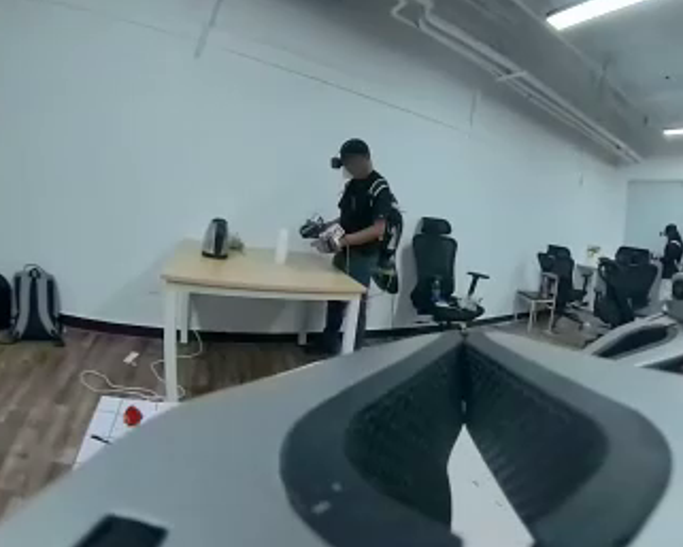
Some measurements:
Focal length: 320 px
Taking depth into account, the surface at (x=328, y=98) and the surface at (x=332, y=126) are 23.4 cm apart.
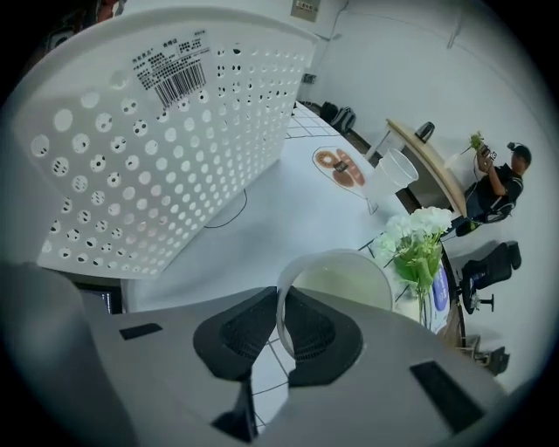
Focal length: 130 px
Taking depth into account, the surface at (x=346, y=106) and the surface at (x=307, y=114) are 235.4 cm apart.
